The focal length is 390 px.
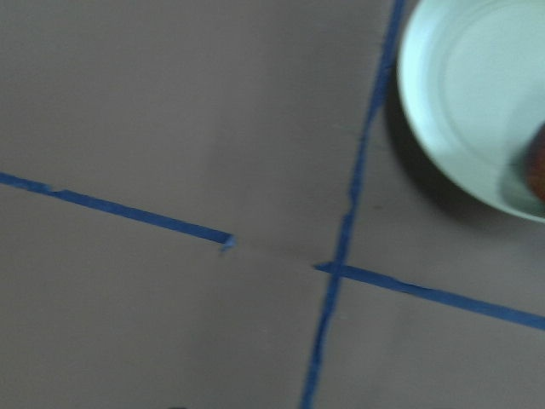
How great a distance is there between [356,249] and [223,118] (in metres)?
0.164

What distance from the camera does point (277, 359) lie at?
0.324 metres

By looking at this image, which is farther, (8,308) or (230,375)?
(8,308)

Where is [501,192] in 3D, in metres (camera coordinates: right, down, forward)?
(0.174, -0.008, 0.300)

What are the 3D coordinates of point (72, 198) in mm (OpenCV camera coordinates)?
(-186, -5, 365)

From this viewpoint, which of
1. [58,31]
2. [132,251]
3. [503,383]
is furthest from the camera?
[58,31]

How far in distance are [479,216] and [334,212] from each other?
116 mm

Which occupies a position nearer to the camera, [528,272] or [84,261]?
[528,272]

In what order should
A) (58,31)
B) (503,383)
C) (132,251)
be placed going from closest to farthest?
(503,383)
(132,251)
(58,31)

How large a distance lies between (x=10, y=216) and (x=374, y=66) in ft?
1.189

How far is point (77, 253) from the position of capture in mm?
358

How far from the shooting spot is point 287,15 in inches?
14.15

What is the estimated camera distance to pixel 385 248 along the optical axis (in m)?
0.323

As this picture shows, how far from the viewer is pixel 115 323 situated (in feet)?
1.134

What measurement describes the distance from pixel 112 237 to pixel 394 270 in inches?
9.74

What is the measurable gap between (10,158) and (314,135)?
29.2cm

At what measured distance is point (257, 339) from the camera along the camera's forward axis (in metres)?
0.328

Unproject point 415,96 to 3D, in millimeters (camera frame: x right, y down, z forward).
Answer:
(113, -85, 314)

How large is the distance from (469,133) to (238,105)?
19.6 centimetres

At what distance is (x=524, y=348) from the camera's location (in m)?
0.302

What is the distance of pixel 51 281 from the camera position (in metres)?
0.358

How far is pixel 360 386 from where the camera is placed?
1.029ft

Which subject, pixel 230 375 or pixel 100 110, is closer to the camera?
pixel 230 375
